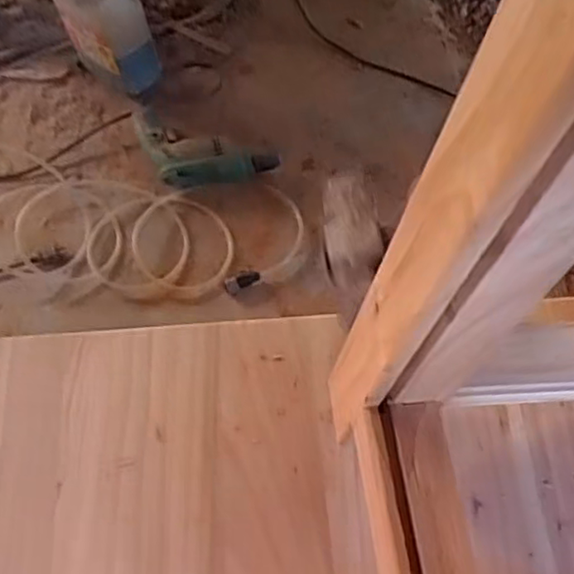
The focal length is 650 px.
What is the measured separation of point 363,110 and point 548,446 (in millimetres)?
993

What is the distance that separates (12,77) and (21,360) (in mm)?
1015

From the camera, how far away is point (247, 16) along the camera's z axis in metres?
1.383

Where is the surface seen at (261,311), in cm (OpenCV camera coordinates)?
(-4.3, 4.4, 112.8)

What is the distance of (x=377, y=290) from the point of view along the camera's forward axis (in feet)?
1.233

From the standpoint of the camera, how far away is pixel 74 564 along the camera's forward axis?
1.491 feet

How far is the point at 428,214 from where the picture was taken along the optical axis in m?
0.298

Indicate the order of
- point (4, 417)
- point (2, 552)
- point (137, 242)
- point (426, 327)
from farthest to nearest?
point (137, 242), point (4, 417), point (2, 552), point (426, 327)

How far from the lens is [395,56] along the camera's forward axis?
1390 mm

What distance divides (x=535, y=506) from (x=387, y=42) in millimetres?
1151

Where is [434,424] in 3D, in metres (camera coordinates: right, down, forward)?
(0.094, 0.088, 0.406)

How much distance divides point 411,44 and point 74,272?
2.715 feet

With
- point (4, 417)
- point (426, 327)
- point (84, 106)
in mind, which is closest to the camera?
point (426, 327)

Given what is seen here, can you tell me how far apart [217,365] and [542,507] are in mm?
274

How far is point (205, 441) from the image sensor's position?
50.0 cm

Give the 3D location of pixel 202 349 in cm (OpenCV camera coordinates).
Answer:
(-6.8, 5.1, 53.4)

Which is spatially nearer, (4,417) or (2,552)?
(2,552)

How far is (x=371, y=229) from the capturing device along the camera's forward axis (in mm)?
485

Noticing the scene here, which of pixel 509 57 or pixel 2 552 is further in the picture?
pixel 2 552

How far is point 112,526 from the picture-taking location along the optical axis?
0.469 meters

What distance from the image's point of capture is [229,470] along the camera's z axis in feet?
1.601

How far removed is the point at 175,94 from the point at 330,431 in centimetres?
104.6

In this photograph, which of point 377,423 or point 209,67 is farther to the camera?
point 209,67
